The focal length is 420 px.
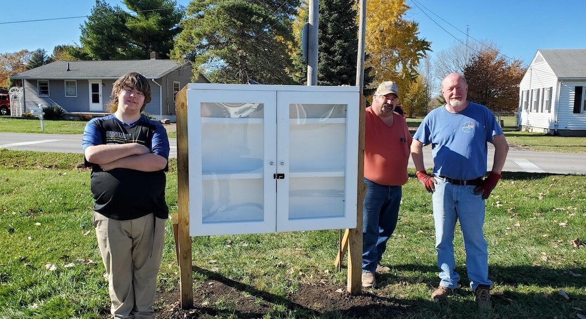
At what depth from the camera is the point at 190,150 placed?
294 centimetres

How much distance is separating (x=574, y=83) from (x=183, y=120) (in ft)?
78.9

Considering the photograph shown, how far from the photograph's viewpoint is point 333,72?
22172 millimetres

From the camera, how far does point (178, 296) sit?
3.44 m

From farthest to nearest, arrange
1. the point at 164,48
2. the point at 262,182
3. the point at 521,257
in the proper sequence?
the point at 164,48
the point at 521,257
the point at 262,182

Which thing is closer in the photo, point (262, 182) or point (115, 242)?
point (115, 242)

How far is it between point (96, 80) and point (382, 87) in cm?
2879

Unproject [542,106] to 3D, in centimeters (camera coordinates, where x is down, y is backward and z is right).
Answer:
(-299, -2370, 1417)

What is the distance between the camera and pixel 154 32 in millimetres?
37344

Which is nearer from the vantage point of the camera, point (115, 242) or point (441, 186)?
point (115, 242)

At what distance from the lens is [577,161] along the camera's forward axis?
11.9 m

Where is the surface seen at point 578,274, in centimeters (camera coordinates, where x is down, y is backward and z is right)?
(107, -391, 267)

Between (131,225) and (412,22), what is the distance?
25874 mm

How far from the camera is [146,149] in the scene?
8.67 ft

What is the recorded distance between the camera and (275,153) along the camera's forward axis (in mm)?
3072

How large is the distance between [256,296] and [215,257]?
0.95m

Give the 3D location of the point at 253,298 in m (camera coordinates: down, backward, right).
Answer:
(1.14, -3.43, -0.33)

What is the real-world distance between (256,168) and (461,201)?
165cm

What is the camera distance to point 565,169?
33.9 feet

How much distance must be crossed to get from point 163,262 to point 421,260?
8.47 feet

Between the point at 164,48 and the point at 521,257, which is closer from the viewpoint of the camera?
the point at 521,257

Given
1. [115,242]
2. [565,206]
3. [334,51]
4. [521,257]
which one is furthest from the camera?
[334,51]

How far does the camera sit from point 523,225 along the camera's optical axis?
215 inches
